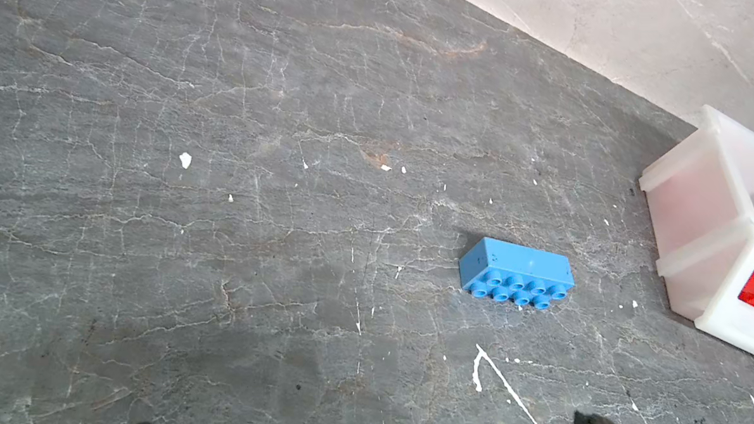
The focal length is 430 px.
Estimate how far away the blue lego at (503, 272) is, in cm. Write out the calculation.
Physical span ≈ 7.1 cm
Edge pixels: (460, 262), (570, 288)
Apparent span = √((570 - 460)² + (288 - 262)²) = 113 px
Depth = focal length × physical span / apparent span = 430 × 7.1 / 113 = 27.0 cm
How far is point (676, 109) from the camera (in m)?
0.562
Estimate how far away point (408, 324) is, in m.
0.247
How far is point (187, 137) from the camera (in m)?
0.256
